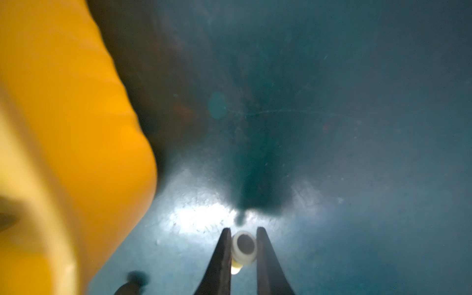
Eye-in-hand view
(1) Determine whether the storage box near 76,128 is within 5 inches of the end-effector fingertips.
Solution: Yes.
